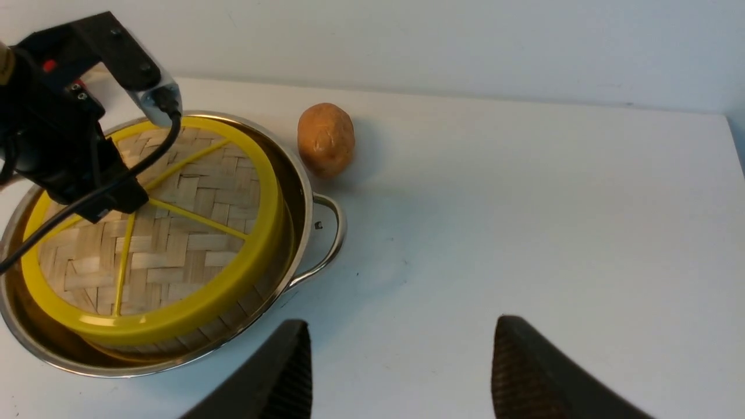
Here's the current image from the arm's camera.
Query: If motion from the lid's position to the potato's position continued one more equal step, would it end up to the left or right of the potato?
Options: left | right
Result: right
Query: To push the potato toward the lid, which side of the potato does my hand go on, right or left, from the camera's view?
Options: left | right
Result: right
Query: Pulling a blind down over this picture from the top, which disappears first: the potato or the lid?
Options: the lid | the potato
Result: the potato
